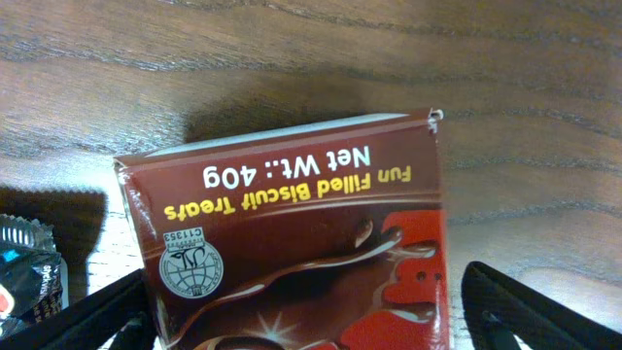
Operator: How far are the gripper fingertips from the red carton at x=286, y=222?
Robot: It's 0.042 m.
